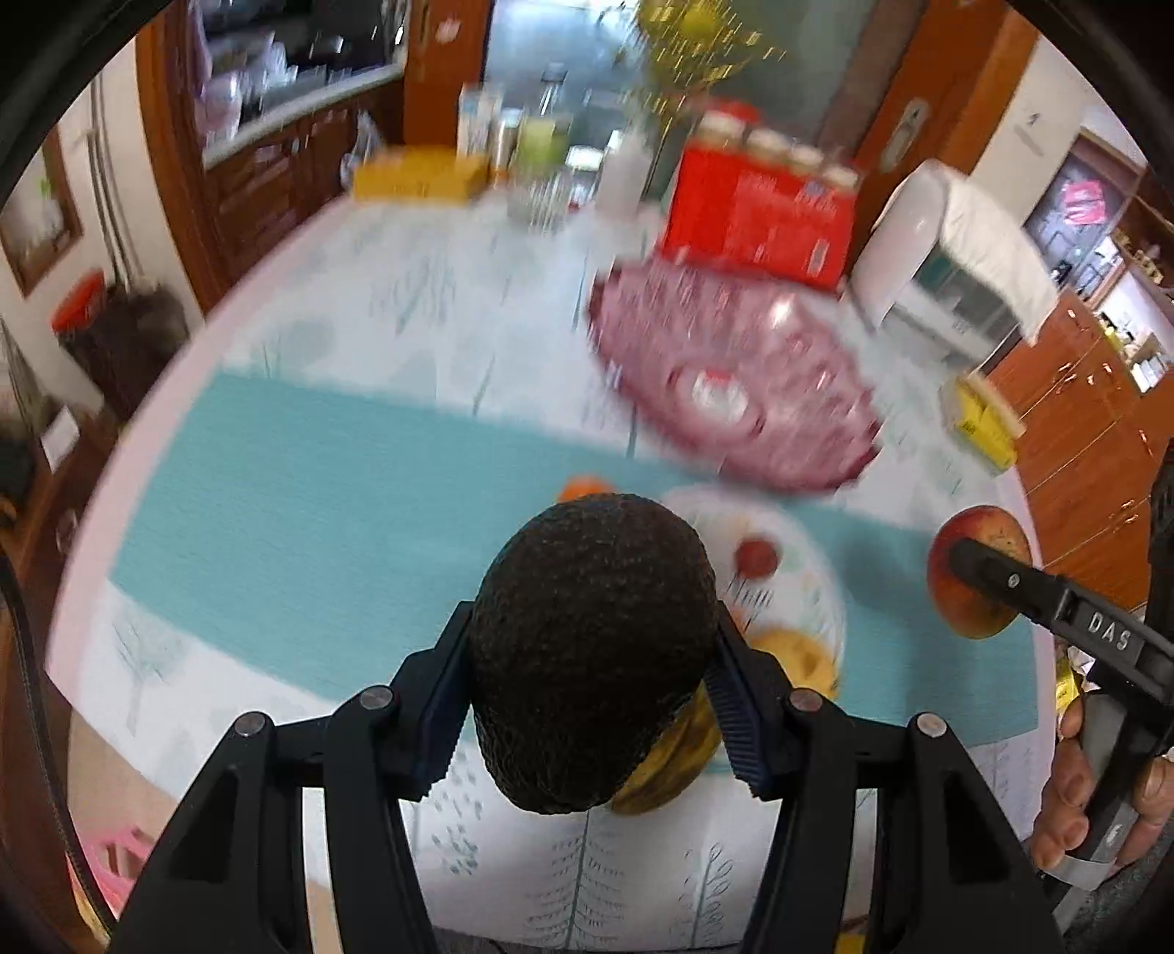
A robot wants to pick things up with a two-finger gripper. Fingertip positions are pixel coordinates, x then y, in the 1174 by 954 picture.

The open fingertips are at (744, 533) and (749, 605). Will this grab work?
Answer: No

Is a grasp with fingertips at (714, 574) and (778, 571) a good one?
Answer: Yes

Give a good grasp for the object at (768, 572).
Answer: [[713, 558], [779, 577]]

